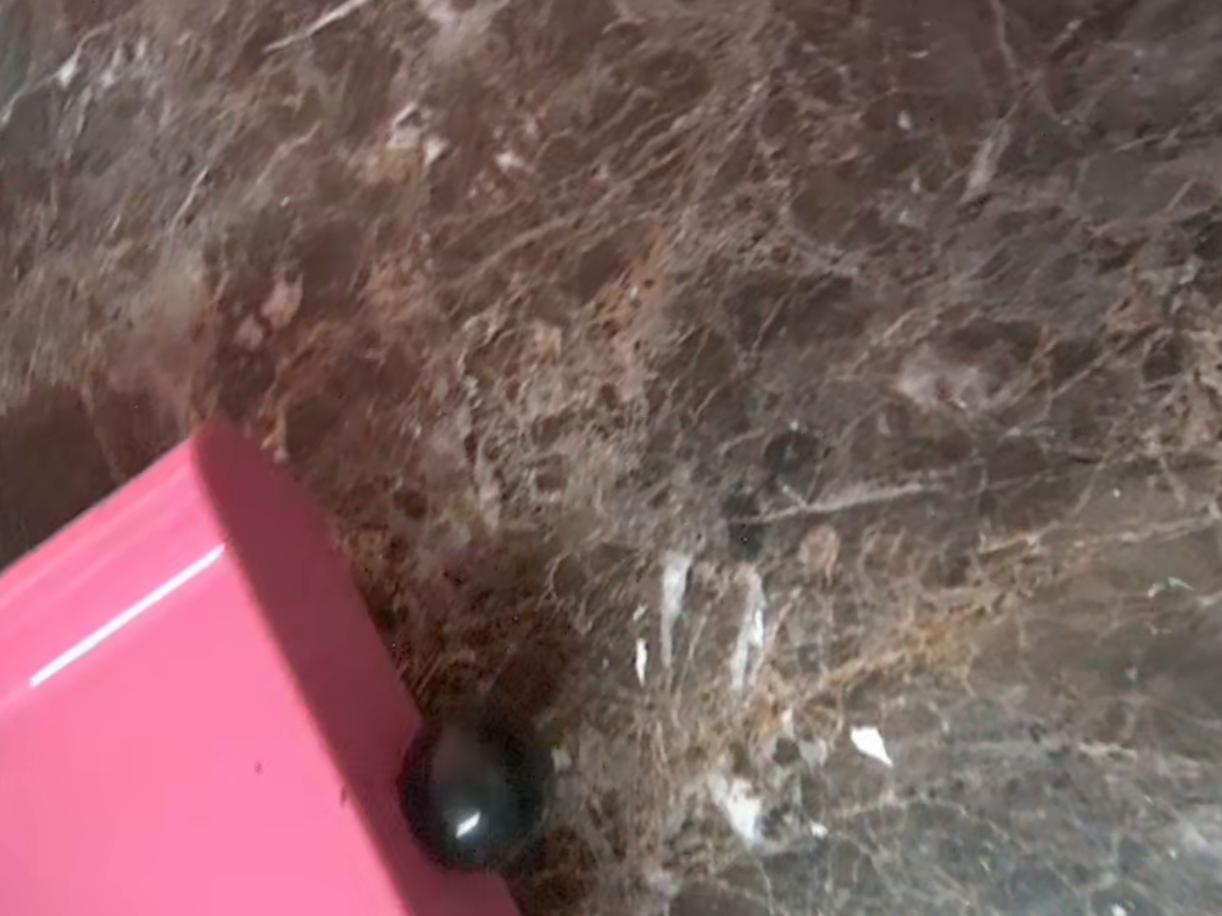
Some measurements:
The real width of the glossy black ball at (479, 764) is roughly 2.8 cm.
